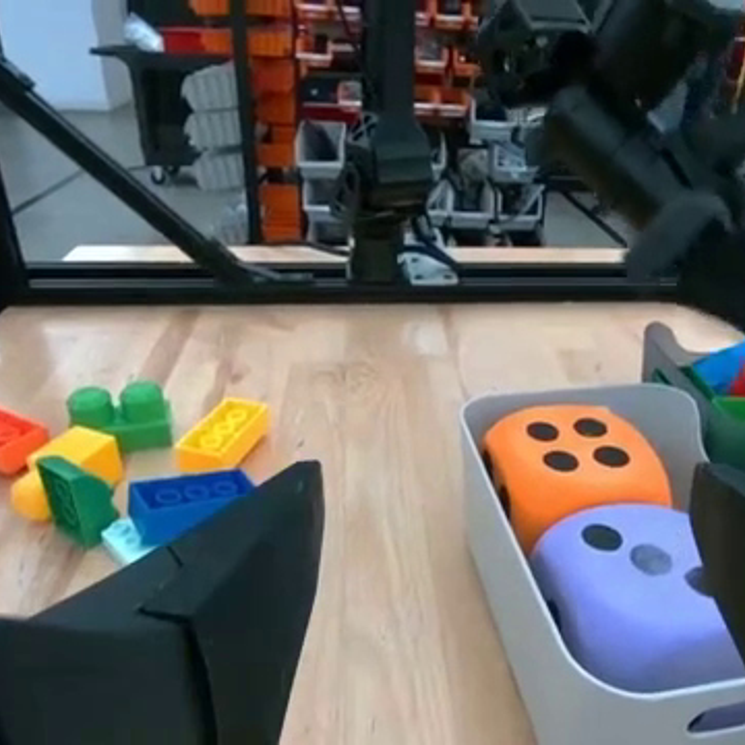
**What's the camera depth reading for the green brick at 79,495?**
0.354 m

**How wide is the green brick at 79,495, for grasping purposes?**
0.043 m

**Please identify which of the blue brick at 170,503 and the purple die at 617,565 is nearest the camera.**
the purple die

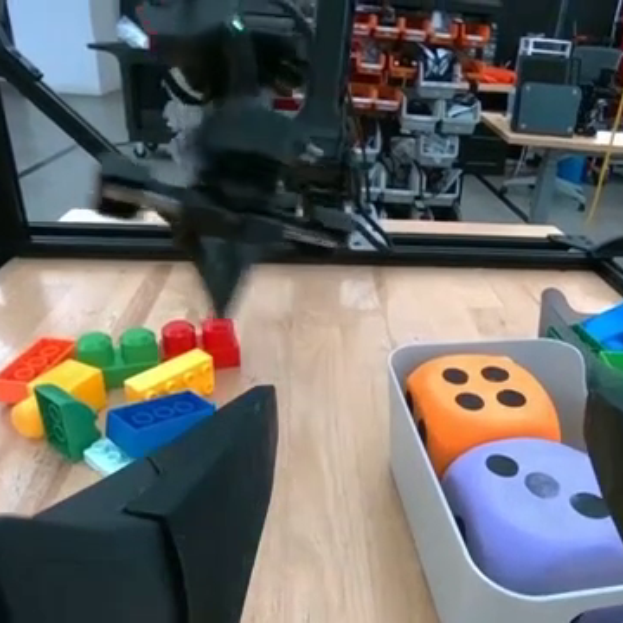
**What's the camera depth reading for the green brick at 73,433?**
0.362 m

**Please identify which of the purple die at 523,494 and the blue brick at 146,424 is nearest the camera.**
the purple die

